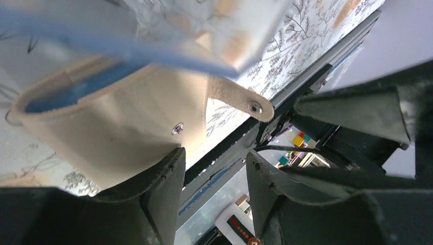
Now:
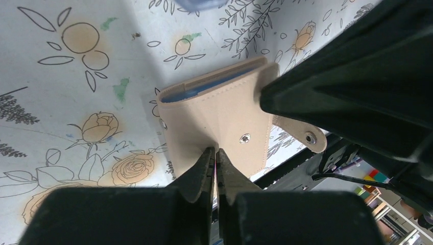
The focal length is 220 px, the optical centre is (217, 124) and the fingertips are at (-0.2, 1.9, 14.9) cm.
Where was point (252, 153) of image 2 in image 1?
[188, 139]
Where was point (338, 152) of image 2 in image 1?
[273, 123]
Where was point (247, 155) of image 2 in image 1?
[183, 142]
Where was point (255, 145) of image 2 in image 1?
[190, 131]
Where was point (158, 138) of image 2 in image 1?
[34, 153]
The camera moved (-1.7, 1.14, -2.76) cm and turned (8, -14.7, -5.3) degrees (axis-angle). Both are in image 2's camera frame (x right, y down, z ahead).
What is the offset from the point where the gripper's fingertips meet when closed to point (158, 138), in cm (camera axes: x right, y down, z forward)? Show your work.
Match in image 1: (34, 153)
Lens distortion: small
Corrected for the turn = (34, 153) rotated by (-8, 14.7, 5.3) degrees = (109, 166)
Parallax in x = 109 − 158 = -49 px
Pixels from centre = 109 − 217 = -108 px
Depth = (focal length × move right − pixels from centre × move ahead) / parallax = (220 × (-1.7) − (-108) × (-2.76)) / (-49) = (-374 − 298.08) / (-49) = -672.08 / (-49) = 13.7 cm
Right of the camera = (x − centre x) × depth / focal length = (158 − 217) × 13.7 / 220 = -3.7 cm
Down from the camera = (y − centre y) × depth / focal length = (138 − 124) × 13.7 / 220 = 0.9 cm
From the fingertips = (right, down, depth) − fingertips = (-3.7, 0.9, 13.7) − (-0.2, 1.9, 14.9) = (-3.5, -1.0, -1.2) cm
Would the fingertips close on that exact spot? maybe
